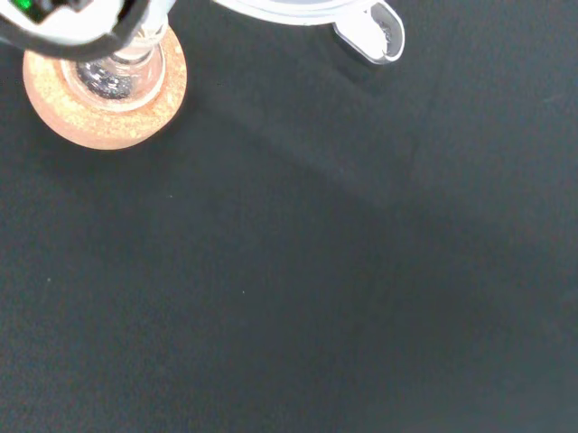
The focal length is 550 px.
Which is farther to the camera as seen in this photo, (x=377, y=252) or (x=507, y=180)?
(x=507, y=180)

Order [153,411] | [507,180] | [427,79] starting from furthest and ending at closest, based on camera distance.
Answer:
1. [507,180]
2. [427,79]
3. [153,411]

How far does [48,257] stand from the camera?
0.926 feet

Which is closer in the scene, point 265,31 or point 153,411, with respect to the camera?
point 153,411

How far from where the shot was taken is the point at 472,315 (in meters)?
0.422

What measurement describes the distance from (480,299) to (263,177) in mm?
202

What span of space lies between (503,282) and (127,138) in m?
0.311

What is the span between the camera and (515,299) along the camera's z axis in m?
0.445

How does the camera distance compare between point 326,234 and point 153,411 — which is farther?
point 326,234

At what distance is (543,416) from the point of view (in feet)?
1.475

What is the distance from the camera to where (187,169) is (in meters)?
0.321

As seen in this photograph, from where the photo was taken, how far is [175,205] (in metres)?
0.316

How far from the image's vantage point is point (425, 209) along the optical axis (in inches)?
16.03

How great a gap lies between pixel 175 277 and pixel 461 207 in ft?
0.749

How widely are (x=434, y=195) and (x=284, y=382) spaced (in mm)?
177

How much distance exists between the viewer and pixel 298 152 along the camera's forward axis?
0.358 meters

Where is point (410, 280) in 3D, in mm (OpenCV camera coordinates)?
(85, 45, 396)

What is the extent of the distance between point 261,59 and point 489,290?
0.248 meters

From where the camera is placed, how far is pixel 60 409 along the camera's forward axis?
0.280 meters

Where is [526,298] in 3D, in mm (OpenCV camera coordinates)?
(191, 66, 451)

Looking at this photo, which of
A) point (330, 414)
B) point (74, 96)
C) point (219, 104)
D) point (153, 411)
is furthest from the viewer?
point (330, 414)

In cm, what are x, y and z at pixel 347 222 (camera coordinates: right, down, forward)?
(3.8, 0.3, 37.3)

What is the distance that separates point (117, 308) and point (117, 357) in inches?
1.03
